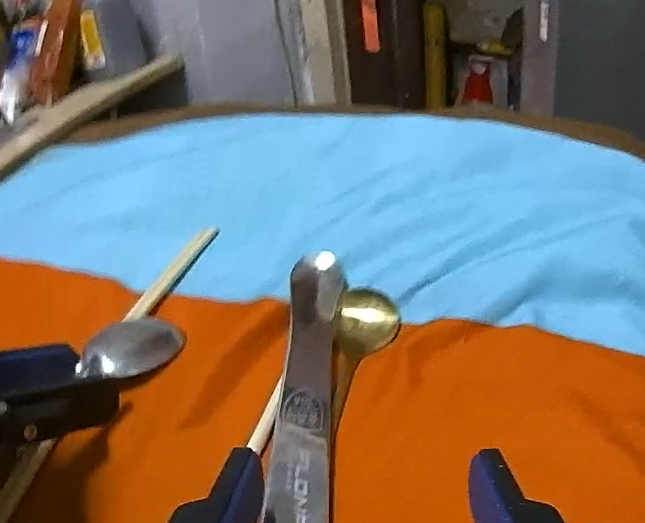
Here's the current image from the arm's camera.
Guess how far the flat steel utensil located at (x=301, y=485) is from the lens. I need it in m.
0.134 meters
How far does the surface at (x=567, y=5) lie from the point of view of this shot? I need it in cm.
77.6 centimeters
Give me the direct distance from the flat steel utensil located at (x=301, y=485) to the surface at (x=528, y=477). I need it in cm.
6.9 centimeters
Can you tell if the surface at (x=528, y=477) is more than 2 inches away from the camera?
Yes
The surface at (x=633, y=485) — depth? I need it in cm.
11.8 centimeters
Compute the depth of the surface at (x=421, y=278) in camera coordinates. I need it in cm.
20.2 centimeters
